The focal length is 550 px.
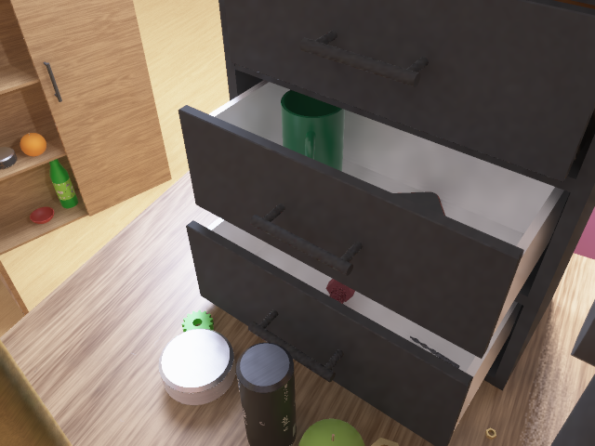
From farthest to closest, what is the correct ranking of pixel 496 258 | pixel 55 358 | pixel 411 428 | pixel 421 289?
1. pixel 55 358
2. pixel 411 428
3. pixel 421 289
4. pixel 496 258

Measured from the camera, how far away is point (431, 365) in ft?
1.613

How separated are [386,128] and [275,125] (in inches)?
5.52

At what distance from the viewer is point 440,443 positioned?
556mm

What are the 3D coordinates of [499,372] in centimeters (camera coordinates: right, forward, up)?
(22.4, 61.1, -16.5)

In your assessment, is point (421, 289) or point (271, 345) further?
point (271, 345)

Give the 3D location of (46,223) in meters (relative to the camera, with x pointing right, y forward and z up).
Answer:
(-0.898, 1.969, -0.002)

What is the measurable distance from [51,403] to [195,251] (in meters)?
0.234

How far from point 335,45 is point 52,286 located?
1.556 metres

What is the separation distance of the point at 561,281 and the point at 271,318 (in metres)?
0.410

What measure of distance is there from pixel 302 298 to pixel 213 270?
0.140 meters

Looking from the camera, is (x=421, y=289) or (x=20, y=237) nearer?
(x=421, y=289)

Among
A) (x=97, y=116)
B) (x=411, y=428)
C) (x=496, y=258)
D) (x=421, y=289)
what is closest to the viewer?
(x=496, y=258)

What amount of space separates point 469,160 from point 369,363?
235mm

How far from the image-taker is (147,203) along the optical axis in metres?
2.053

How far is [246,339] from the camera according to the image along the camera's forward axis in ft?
2.243

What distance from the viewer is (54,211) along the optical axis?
201.7 cm

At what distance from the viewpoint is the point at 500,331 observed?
546 mm

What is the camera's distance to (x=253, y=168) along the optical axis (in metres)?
0.525

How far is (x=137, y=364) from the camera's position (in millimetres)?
660

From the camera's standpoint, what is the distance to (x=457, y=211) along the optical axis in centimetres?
61.4

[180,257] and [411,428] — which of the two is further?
[180,257]

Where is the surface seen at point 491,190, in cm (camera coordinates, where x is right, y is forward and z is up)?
(20.4, 58.1, 3.4)
